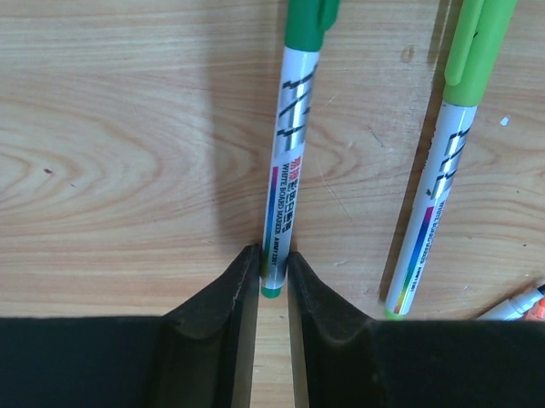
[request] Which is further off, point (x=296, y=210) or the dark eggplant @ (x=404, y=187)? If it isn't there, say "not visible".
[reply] not visible
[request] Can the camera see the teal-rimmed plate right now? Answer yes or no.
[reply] No
[request] I'd like the distance from the camera to point (x=521, y=197).
[reply] 0.132 m
